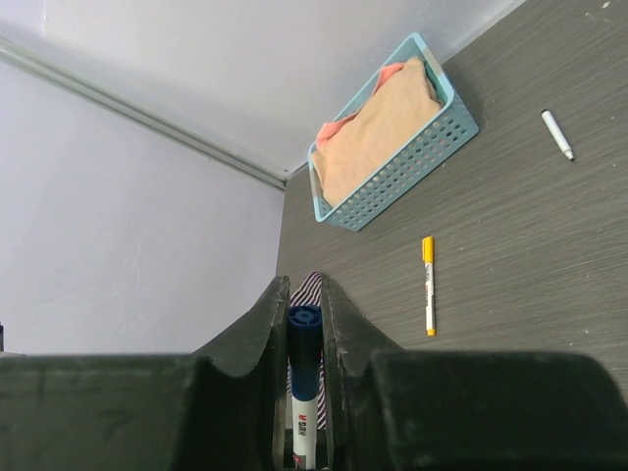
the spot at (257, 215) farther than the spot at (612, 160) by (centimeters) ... 60.3
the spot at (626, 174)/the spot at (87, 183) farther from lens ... spot at (87, 183)
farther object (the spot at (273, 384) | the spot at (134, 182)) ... spot at (134, 182)
